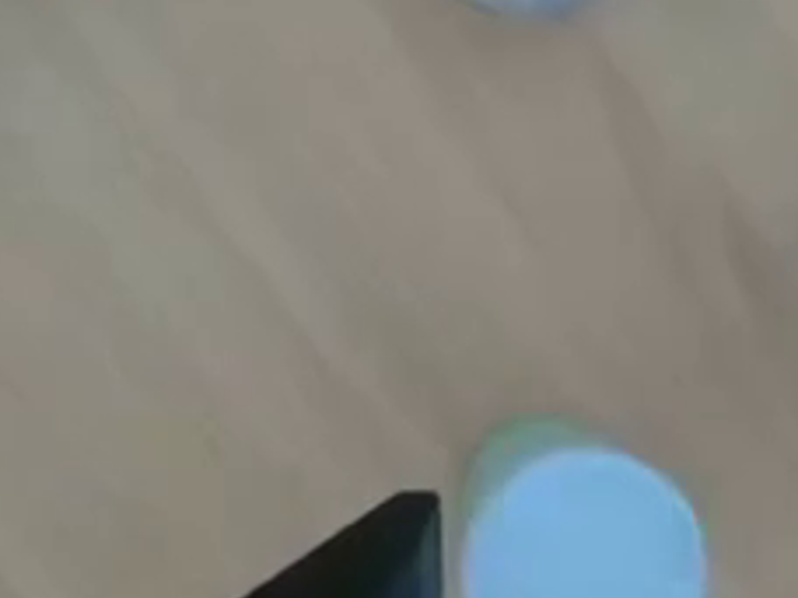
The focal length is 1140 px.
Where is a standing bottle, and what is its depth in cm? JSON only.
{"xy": [582, 568], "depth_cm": 11.9}
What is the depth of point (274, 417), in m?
0.176
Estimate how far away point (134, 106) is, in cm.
17.2
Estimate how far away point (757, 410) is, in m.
0.183
